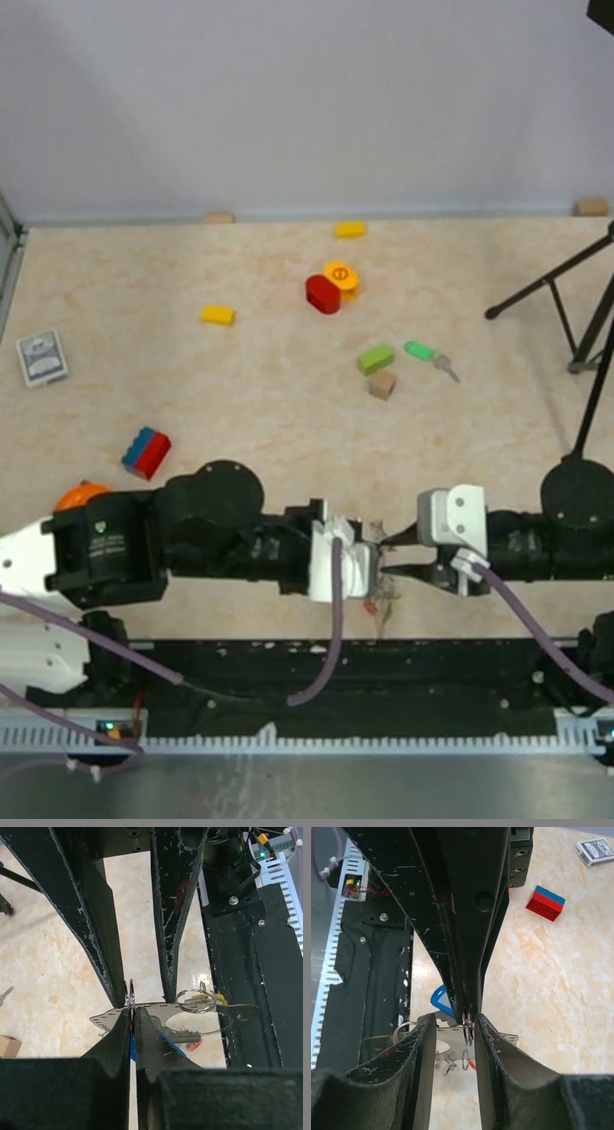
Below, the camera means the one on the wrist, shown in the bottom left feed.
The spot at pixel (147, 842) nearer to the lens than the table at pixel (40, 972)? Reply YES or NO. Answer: YES
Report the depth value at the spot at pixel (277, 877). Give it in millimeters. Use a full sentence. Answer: The depth of the spot at pixel (277, 877) is 408 mm.
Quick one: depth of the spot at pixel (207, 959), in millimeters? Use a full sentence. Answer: The scene depth at the spot at pixel (207, 959) is 410 mm.
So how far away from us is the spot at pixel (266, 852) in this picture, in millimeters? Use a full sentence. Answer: The depth of the spot at pixel (266, 852) is 425 mm.
